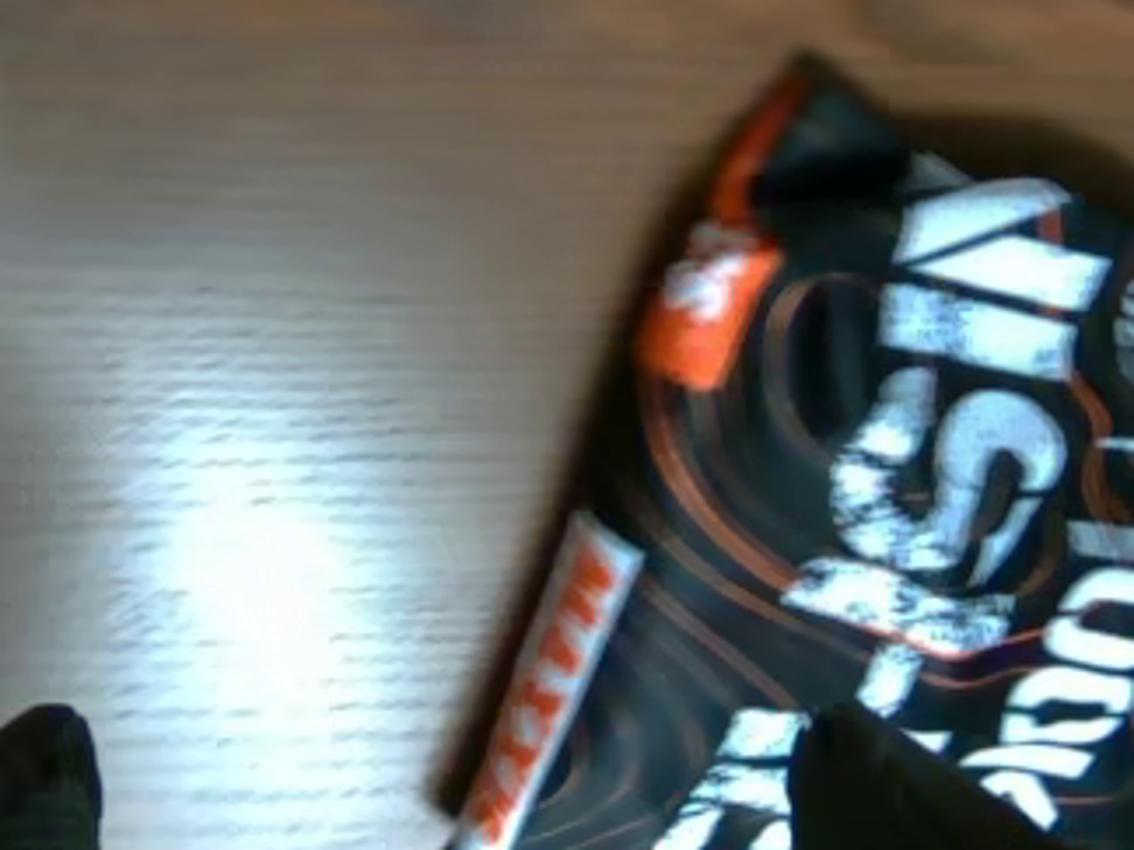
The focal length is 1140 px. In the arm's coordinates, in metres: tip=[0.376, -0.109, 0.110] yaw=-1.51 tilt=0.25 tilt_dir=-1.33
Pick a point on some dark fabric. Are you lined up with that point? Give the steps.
Dark fabric: at (1037, 491)
Going straight down, the gripper lands at: (278, 283)
Gap right in the picture ≈ 0.143 m
Gap up in the picture ≈ -0.042 m
Picture right, in the arm's axes = (cos(yaw), sin(yaw)) = (cos(-1.51), sin(-1.51)) = (0.061, -0.998)
Picture up, in the arm's axes = (-sin(yaw), cos(yaw)) = (0.998, 0.061)
Move = gap right * picture right + gap up * picture up = 0.143 * (0.061, -0.998) + (-0.042) * (0.998, 0.061) = (-0.033, -0.145) m
Target = tip + move = (0.376, -0.109) + (-0.033, -0.145) = (0.343, -0.254) m
Length of the move = sqrt((-0.033)^2 + (-0.145)^2) = 0.149 m
Lined up (within 0.02 m)? 0.149 >= 0.02, so no
